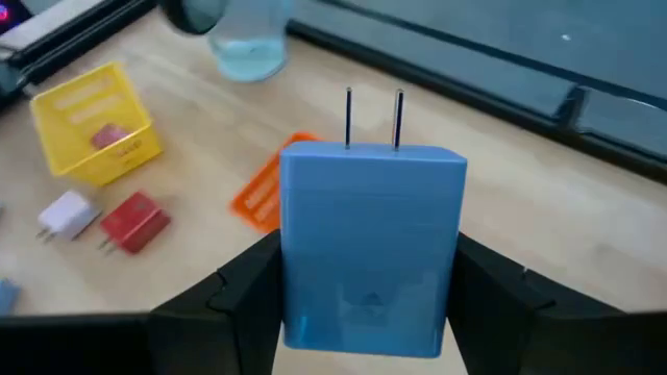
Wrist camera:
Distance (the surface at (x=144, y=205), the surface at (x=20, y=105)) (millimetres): 338
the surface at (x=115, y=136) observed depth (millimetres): 434
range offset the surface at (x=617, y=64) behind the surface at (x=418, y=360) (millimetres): 377
